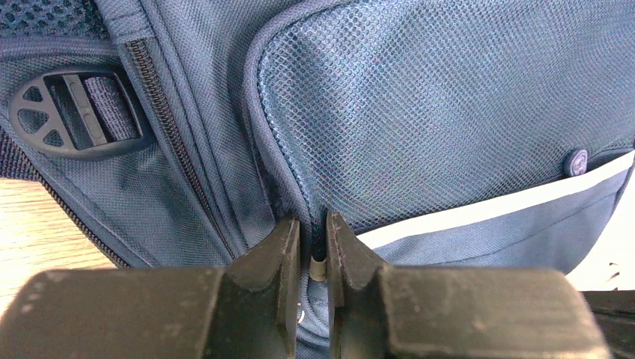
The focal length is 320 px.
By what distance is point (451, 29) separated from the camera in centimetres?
13.1

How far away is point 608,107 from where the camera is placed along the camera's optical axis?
19.2 cm

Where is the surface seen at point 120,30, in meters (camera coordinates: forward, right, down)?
(0.111, -0.068, -0.052)

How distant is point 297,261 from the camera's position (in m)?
0.121

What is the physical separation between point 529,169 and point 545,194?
2.0cm

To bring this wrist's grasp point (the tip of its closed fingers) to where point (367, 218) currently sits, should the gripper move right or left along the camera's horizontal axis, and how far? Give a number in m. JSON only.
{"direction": "right", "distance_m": 0.027}

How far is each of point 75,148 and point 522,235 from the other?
9.61 inches

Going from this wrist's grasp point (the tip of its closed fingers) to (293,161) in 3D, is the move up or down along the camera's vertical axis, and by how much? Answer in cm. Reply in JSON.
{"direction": "up", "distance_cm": 2.5}

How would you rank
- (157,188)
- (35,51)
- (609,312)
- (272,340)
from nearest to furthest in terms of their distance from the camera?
(272,340), (35,51), (157,188), (609,312)

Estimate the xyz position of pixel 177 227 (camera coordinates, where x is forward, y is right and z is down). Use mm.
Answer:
(145, -63, 21)

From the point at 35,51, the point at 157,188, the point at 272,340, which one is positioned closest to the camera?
the point at 272,340

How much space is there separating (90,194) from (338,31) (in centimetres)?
11.2

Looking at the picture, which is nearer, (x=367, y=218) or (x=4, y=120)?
(x=4, y=120)

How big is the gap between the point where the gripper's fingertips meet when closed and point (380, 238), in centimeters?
3.6

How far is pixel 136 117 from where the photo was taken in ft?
0.418

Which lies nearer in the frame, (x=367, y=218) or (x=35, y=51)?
(x=35, y=51)

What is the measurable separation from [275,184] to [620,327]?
17.5 centimetres

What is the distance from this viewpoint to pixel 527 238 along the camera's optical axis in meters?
0.212

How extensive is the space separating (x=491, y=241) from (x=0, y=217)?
24.8 centimetres

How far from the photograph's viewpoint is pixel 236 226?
14.6 centimetres

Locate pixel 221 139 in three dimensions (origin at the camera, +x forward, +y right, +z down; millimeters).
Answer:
(133, -39, -17)

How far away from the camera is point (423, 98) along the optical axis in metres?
0.141

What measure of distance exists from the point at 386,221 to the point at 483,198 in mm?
67

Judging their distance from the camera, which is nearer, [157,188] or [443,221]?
[157,188]

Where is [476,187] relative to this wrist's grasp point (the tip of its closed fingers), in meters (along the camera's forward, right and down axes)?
(0.032, 0.093, -0.014)

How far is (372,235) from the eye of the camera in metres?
0.158

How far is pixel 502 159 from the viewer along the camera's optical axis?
7.08 inches
